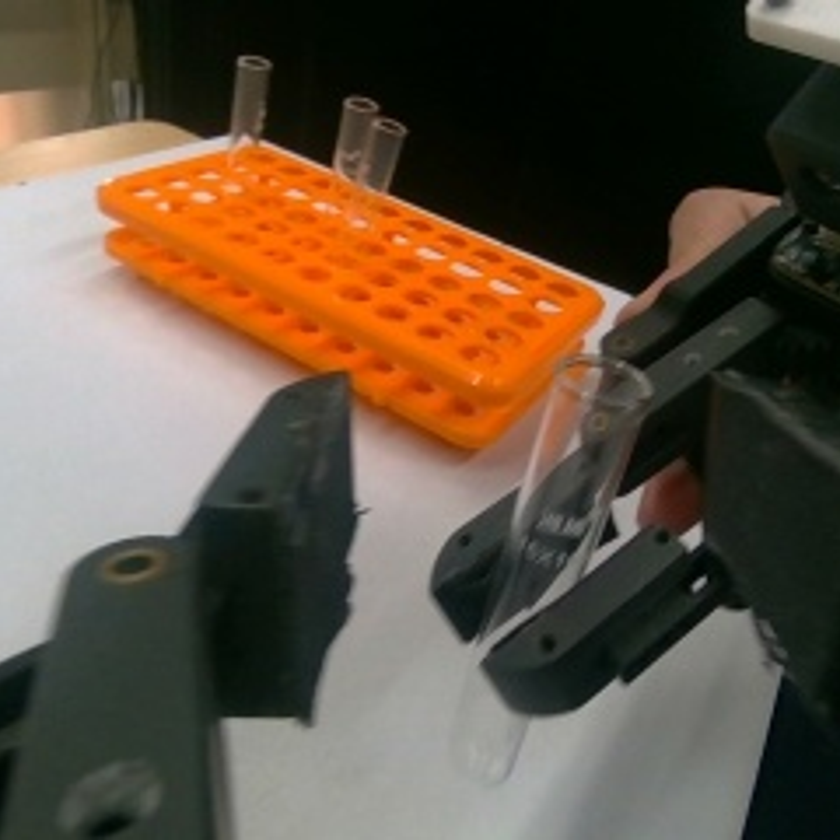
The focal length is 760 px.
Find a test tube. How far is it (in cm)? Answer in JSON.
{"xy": [600, 390], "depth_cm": 11.9}
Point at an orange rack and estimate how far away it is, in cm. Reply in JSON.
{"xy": [379, 292], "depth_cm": 34.9}
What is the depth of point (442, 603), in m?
0.142
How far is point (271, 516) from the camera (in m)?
0.073
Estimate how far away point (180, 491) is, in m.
0.294
